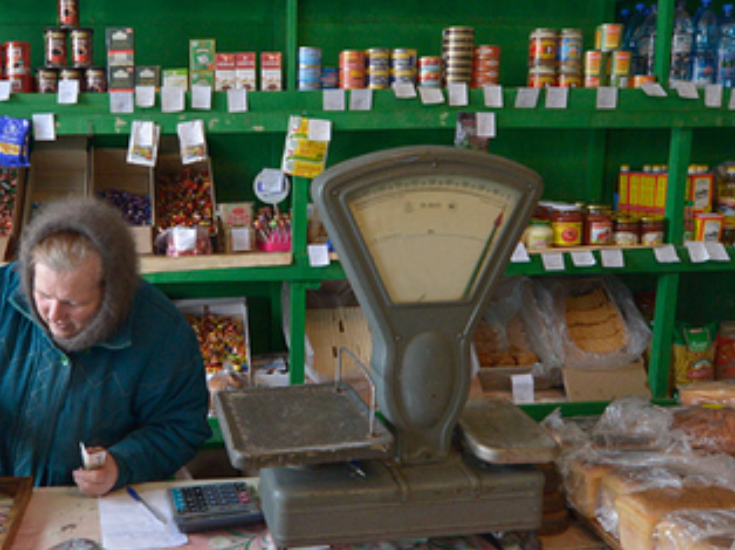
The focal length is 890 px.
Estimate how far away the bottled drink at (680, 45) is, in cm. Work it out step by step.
Endpoints: (683, 0), (677, 81)
Physical size ≈ 26.3 cm
Apparent size = √((683 − 677)² + (81 − 0)²) = 81 px
Distance = focal length × physical size ÷ apparent size = 890 × 26.3 ÷ 81 = 289.0 cm
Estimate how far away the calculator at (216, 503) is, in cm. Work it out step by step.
Endpoints: (172, 511), (260, 500)
Physical size ≈ 15.0 cm
Apparent size = √((260 − 172)² + (511 − 500)²) = 89 px
Distance = focal length × physical size ÷ apparent size = 890 × 15.0 ÷ 89 = 150.0 cm
